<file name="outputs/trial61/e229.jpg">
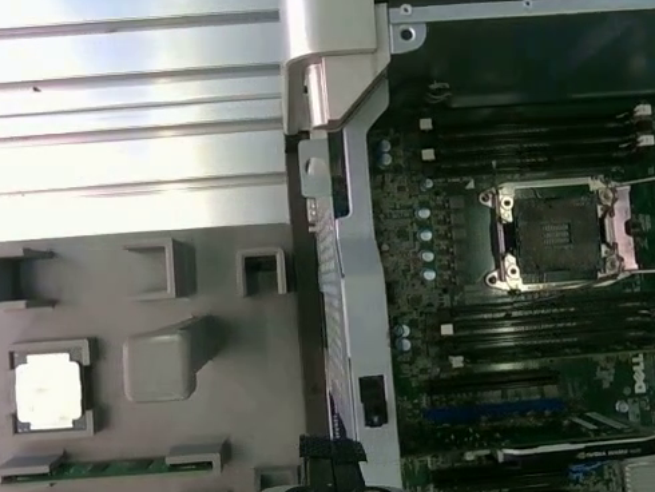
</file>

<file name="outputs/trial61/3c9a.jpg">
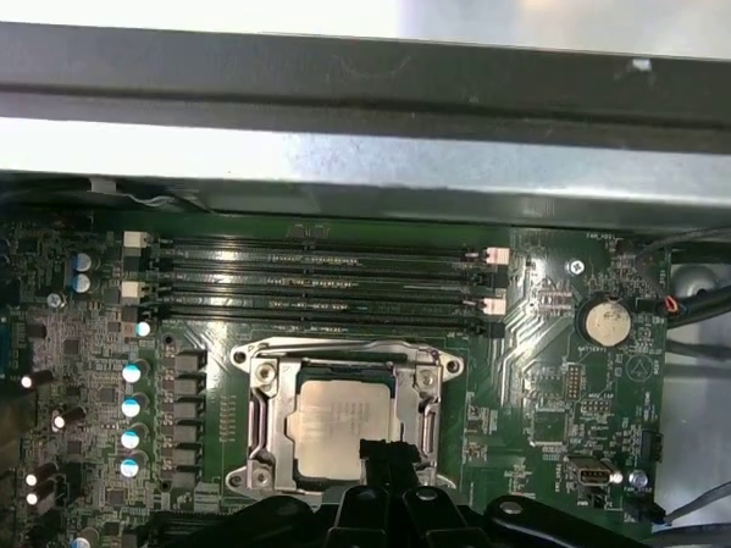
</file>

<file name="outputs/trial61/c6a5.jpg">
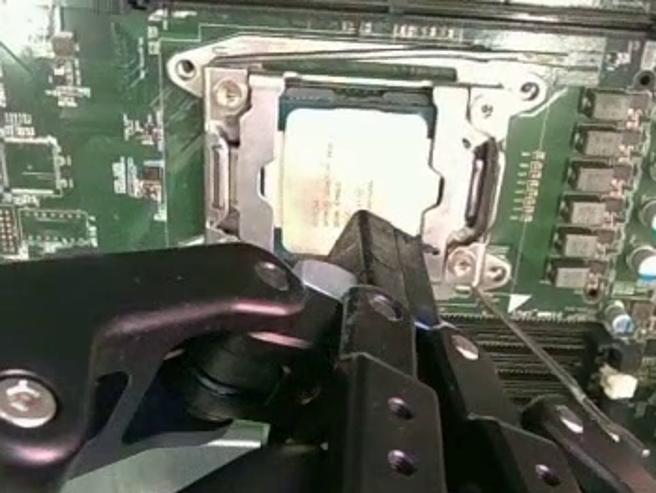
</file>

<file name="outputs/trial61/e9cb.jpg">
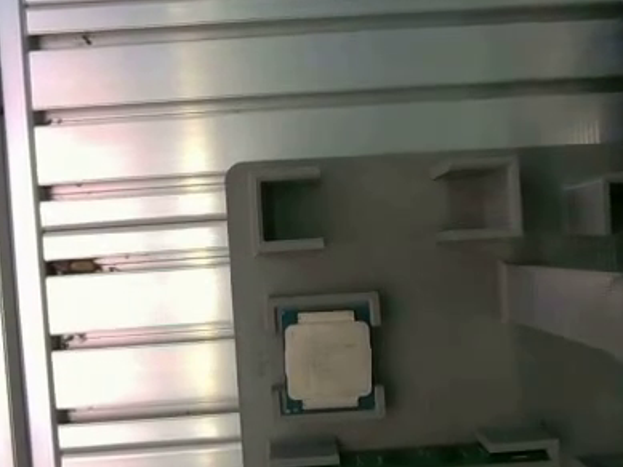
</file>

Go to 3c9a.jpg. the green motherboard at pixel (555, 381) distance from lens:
21.9 cm
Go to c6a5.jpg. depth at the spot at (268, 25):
20.1 cm
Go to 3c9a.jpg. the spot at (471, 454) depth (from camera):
21.9 cm
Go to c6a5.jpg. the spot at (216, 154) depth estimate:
21.0 cm
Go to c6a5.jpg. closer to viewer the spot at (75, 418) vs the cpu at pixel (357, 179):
The spot at (75, 418)
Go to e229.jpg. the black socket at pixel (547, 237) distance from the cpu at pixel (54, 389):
34.8 cm
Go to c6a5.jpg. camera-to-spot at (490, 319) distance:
23.9 cm
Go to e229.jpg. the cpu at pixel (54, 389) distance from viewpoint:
33.7 cm
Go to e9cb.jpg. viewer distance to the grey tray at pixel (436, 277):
33.3 cm
